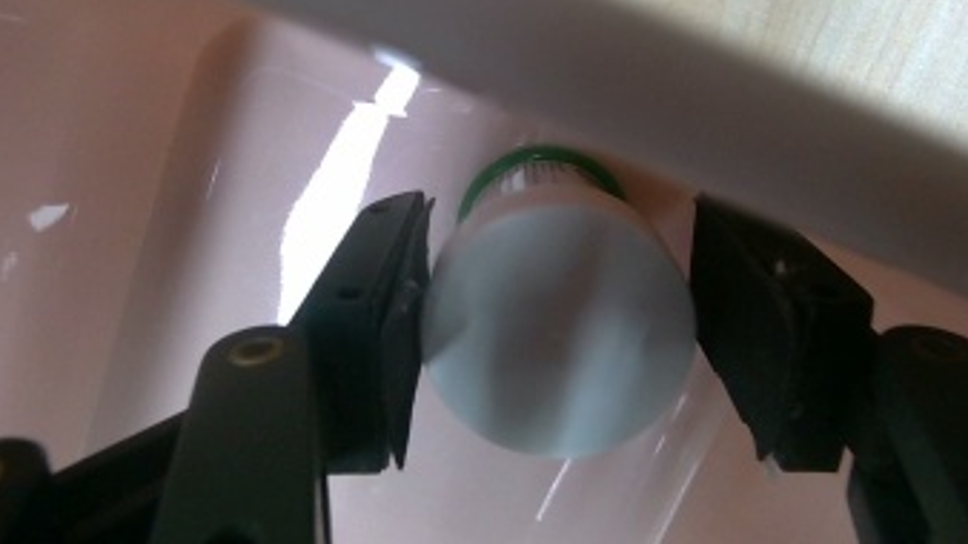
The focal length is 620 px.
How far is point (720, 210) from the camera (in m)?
0.10
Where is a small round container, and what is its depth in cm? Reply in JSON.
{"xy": [557, 322], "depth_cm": 8.1}
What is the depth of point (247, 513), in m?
0.05
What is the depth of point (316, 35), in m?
0.13
